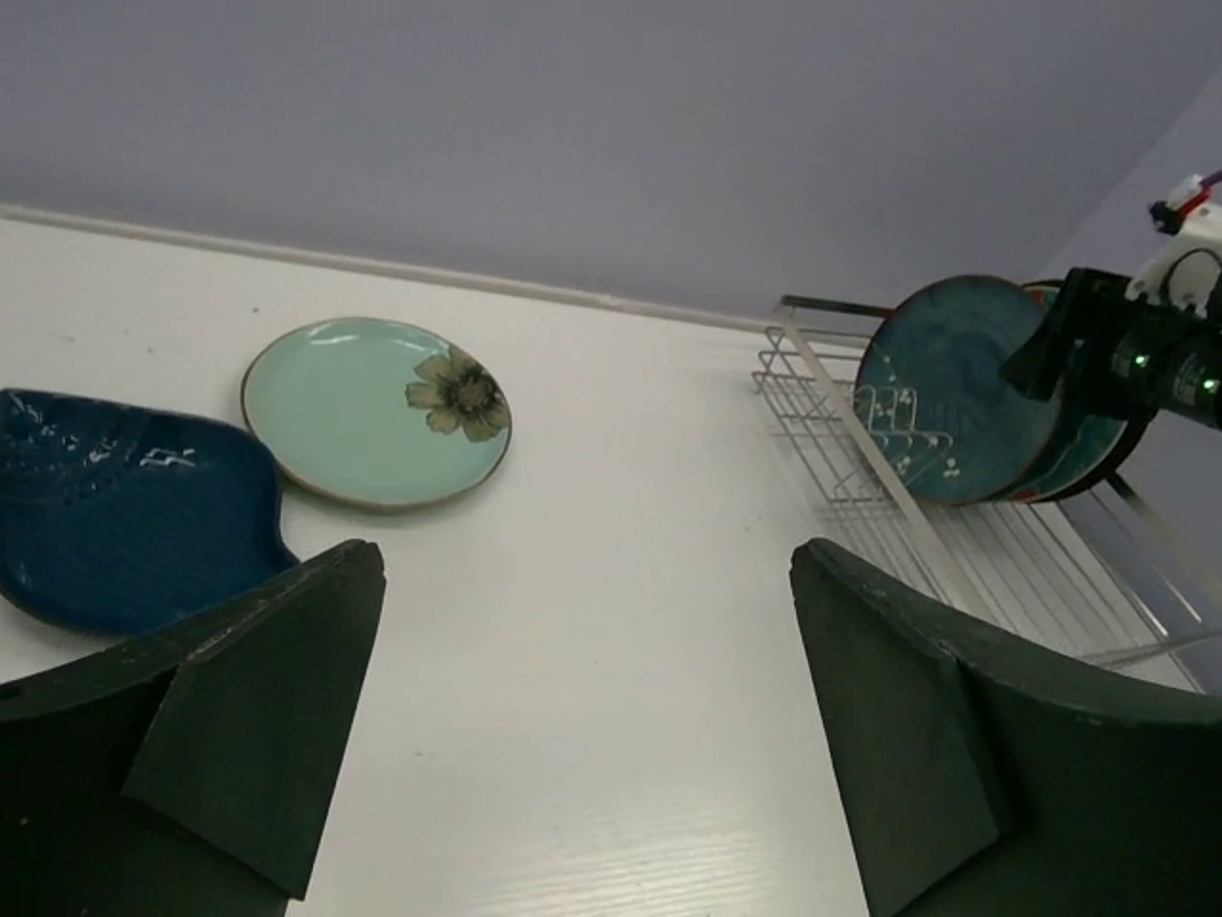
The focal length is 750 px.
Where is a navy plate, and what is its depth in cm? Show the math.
Location: (940, 352)
Edge pixels: (934, 283), (978, 500)
Apparent span = √((978 − 934)² + (500 − 283)²) = 221 px
Physical span ≈ 20.8 cm
Distance = focal length × physical span ÷ apparent span = 750 × 20.8 ÷ 221 = 70.6 cm
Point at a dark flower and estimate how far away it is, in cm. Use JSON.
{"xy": [461, 396], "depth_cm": 60.7}
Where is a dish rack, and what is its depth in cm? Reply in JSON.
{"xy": [1012, 564], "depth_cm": 74.5}
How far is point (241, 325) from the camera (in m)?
0.59
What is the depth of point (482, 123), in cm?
64.5
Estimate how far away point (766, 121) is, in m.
0.71
